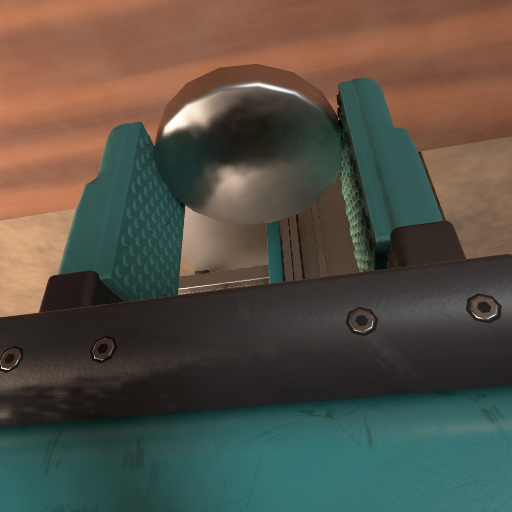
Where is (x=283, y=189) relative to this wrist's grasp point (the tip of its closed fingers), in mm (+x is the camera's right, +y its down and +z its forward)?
(10, 12, -4)

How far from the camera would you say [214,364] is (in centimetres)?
6.4

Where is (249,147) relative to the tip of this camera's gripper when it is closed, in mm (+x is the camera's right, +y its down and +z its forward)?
(0, 3, -18)

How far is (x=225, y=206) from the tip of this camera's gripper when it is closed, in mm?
18

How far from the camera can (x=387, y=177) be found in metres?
0.085

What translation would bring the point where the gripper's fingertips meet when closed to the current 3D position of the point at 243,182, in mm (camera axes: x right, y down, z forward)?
(-2, 11, -9)

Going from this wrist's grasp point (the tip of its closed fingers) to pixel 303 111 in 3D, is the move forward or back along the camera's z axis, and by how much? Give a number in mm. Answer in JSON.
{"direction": "back", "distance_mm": 23}

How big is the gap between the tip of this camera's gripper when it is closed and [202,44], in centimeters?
16.0

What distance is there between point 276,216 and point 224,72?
51 mm

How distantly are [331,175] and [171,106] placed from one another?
0.050 m

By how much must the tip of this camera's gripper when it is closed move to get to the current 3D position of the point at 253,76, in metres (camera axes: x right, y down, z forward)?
(0.001, -0.012, -0.027)

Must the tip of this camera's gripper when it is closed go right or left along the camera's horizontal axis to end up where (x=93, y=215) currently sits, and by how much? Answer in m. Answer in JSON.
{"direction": "left", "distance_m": 0.037}

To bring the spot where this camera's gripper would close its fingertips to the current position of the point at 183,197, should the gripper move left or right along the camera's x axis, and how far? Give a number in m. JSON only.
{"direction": "left", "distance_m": 0.021}

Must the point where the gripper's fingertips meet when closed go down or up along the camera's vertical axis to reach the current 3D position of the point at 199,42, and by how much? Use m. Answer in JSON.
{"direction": "up", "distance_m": 0.099}

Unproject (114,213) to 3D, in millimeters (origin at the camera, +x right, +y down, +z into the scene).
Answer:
(-34, -10, 97)

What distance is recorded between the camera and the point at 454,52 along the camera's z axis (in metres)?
0.259

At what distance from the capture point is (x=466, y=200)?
148.6 centimetres

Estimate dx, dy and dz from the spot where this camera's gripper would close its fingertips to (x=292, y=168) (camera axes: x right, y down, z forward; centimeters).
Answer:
(1.2, 0.7, -1.1)

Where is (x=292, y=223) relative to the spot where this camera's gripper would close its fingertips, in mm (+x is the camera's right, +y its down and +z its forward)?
(58, -17, 496)

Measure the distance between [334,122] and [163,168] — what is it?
0.166 feet
